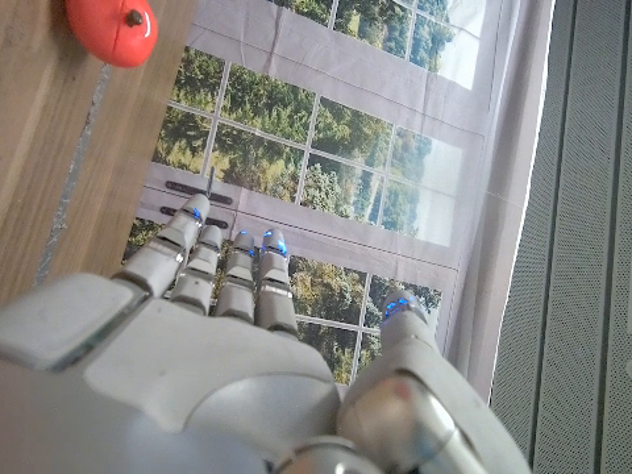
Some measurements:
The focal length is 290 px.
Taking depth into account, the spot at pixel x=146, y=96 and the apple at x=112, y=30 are 9.7 inches apart.
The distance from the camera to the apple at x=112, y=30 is 7.7 inches.
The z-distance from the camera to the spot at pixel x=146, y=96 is 16.2 inches.
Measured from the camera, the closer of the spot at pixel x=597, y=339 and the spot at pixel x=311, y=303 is the spot at pixel x=311, y=303.
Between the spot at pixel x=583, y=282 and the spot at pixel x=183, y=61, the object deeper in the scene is the spot at pixel x=583, y=282.
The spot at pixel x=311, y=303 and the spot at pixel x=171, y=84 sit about 18.1 inches from each other.
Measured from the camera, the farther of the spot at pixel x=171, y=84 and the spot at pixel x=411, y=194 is the spot at pixel x=411, y=194.
